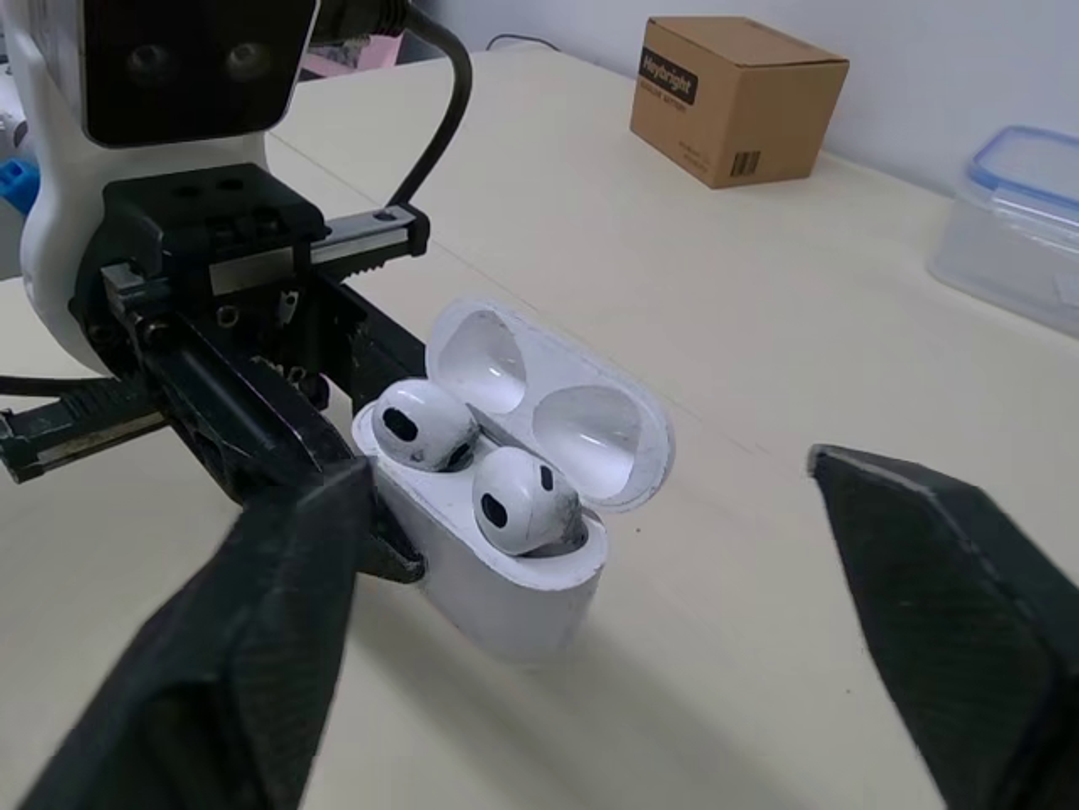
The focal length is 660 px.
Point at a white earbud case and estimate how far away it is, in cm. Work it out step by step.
Pixel: (542, 395)
Edges: (426, 593), (571, 344)
Span in the image = sqrt((571 - 426)^2 + (593 - 344)^2) = 288 px
Actual span ≈ 4.8 cm
Distance = focal length * actual span / span in the image = 660 * 4.8 / 288 = 11.0 cm
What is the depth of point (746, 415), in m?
0.327
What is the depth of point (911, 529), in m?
0.075
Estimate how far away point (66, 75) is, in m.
0.115
